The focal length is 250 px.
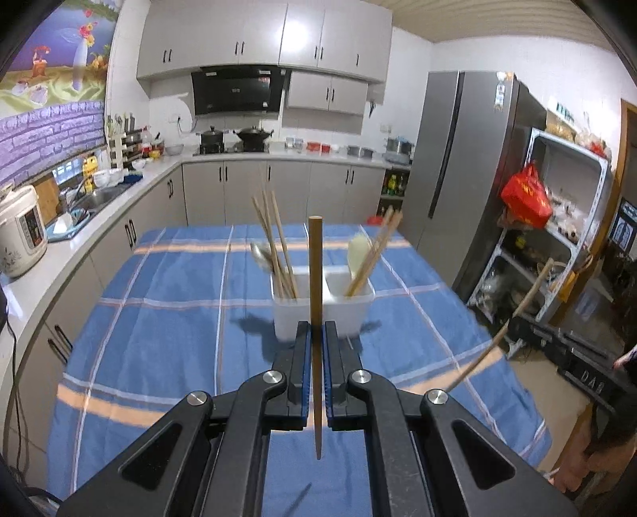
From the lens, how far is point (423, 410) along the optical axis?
0.209ft

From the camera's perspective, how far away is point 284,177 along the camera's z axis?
2.153 metres

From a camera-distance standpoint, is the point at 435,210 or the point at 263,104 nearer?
the point at 435,210

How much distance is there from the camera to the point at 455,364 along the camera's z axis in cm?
37.0

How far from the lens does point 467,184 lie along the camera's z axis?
1.358 m

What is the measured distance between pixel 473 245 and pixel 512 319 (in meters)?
1.546

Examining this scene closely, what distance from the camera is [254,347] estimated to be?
0.368 metres

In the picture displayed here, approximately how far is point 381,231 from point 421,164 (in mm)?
1782

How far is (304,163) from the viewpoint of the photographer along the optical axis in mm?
2118

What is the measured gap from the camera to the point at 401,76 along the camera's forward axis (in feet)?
7.203

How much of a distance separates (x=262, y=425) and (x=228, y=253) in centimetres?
56.3

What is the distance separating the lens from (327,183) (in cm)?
228.5

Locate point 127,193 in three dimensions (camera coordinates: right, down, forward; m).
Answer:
(-1.030, -0.389, 0.996)

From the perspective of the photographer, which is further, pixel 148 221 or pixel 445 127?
pixel 445 127

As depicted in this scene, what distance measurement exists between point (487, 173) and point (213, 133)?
2290 millimetres

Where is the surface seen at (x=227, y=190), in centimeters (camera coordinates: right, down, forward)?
(-83.2, -69.3, 208.1)

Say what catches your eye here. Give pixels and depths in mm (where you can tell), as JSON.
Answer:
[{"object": "blue checked tablecloth", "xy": [167, 318], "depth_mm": 379}, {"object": "white two-part holder", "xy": [328, 310]}]

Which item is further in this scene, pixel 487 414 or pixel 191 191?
pixel 191 191
